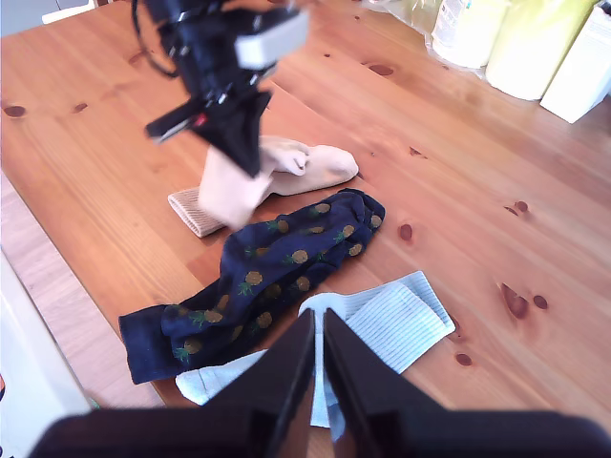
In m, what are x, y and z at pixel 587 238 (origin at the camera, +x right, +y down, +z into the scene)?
(0.310, 0.008, 0.488)

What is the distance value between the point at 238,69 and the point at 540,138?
43.6 centimetres

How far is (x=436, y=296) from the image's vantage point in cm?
43.5

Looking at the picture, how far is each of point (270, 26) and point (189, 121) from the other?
0.11 m

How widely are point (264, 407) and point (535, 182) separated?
55.1 cm

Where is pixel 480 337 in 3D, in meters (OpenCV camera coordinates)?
(0.159, 0.100, 0.409)

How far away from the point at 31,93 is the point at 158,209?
303 mm

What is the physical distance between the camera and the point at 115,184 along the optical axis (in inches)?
20.11

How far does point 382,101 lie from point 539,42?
0.722ft

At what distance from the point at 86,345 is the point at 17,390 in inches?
2.39

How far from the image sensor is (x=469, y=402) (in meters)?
0.37

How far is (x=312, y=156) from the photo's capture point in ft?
1.68

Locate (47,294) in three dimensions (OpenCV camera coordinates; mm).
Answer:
(-256, 61, 421)

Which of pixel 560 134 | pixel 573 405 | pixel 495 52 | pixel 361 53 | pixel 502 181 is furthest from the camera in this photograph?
pixel 361 53

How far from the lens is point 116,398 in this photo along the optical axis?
0.36 metres

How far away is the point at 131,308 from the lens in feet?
1.36

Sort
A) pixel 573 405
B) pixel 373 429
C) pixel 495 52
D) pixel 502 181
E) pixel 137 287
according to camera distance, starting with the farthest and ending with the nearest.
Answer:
pixel 495 52 → pixel 502 181 → pixel 137 287 → pixel 573 405 → pixel 373 429

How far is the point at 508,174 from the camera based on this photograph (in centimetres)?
54.8

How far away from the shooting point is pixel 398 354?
384 millimetres

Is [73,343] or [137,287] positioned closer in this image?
[73,343]

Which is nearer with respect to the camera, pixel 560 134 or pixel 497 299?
pixel 497 299

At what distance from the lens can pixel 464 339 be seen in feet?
1.34

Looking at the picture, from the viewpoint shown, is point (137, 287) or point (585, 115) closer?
point (137, 287)
